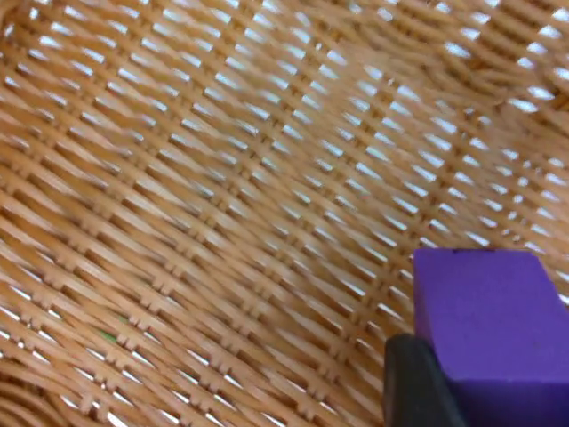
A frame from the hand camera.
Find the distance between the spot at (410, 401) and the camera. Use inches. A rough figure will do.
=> It's 3 in away.
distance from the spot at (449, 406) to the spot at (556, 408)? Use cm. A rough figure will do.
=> About 4 cm.
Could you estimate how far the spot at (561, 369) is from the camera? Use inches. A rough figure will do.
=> Looks like 4 in.
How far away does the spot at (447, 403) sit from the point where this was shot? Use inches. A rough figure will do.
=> Approximately 3 in.
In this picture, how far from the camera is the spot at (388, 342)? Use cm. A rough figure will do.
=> 12 cm from the camera.
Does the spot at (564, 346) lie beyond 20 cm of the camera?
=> no
